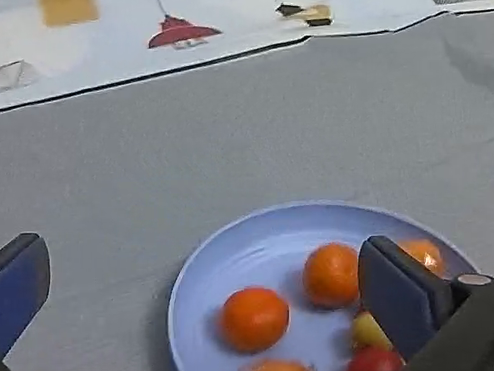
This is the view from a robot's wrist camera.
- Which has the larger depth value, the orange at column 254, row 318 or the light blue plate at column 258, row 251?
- The light blue plate
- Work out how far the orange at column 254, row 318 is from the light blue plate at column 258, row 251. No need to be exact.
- 7 cm
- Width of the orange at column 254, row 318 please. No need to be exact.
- 4 cm
